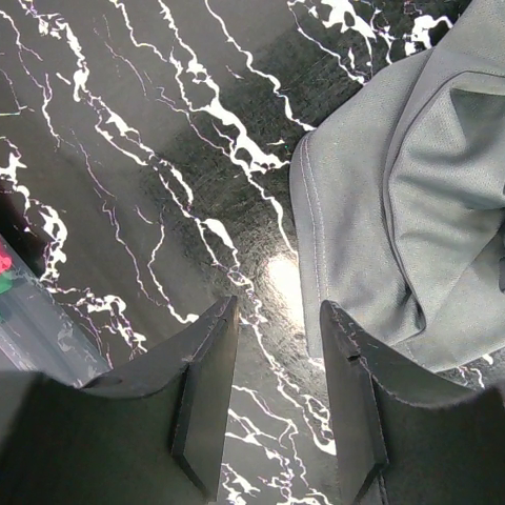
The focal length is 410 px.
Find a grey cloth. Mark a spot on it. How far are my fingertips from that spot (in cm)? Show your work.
Where the fingertips would meet: pixel (279, 309), depth ≈ 14.9 cm
Grey cloth: pixel (457, 192), depth ≈ 22.8 cm
Ahead = object depth - fingertip depth = 22.8 - 14.9 = 7.9 cm
Right of the fingertips ≈ 9.8 cm
Down from the fingertips ≈ -5.5 cm
Total distance = √(ahead² + right² + down²) = √(7.9² + 9.8² + (-5.5)²) = 13.7 cm
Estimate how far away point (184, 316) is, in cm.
30.6
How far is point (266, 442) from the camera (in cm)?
32.1
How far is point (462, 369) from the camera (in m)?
0.292
